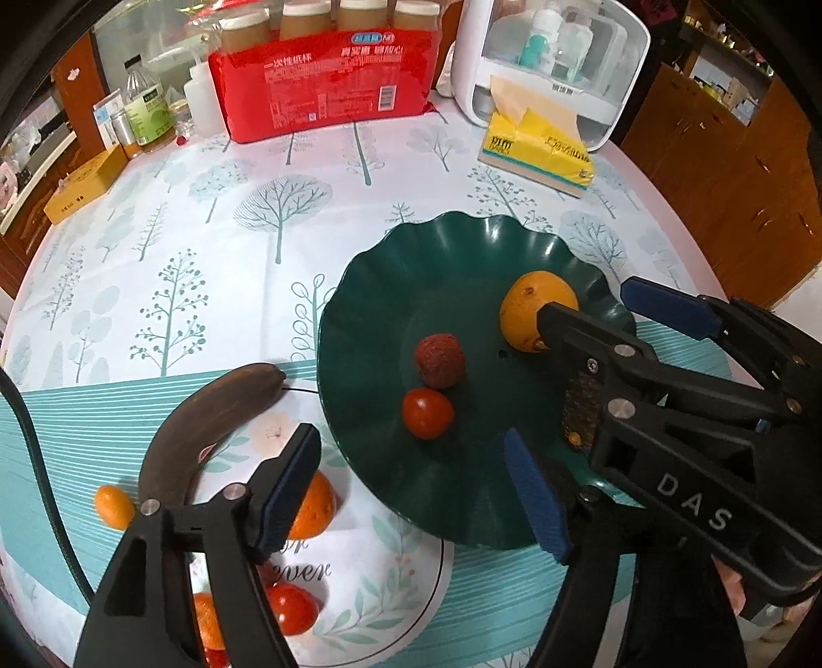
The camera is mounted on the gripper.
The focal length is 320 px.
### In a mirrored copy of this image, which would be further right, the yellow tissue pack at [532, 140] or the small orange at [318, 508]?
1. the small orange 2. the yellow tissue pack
1.

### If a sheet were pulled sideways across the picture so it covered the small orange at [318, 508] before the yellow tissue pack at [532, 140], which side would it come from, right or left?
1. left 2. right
1.

